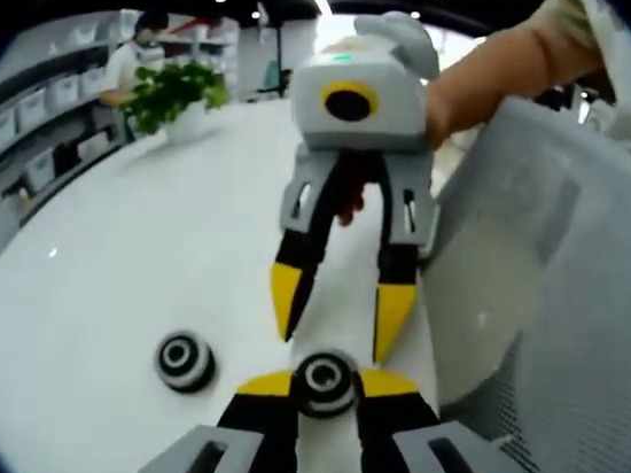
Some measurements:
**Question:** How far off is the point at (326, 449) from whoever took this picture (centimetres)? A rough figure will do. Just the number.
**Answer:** 10

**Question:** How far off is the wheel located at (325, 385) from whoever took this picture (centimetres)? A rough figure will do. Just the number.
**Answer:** 12

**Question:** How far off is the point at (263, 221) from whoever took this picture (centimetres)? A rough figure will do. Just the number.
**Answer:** 28

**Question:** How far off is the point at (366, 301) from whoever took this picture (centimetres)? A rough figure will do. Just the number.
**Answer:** 18

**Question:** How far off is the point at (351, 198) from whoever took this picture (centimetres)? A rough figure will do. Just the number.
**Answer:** 18

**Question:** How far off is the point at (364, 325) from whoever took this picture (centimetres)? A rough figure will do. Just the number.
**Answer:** 17

